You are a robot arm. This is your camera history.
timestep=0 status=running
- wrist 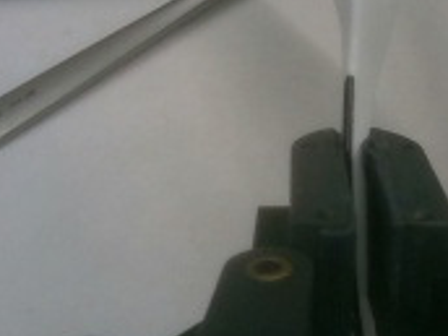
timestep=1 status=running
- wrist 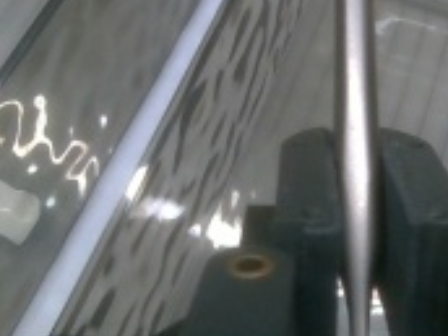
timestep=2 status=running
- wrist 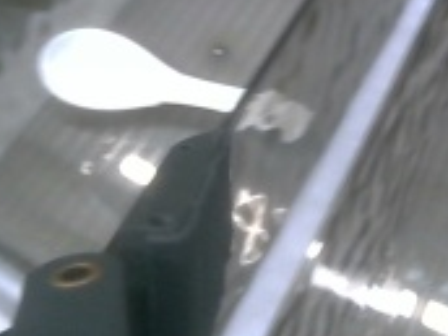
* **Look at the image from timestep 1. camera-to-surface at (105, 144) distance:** 200 mm
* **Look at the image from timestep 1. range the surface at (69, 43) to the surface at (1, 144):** 32 mm
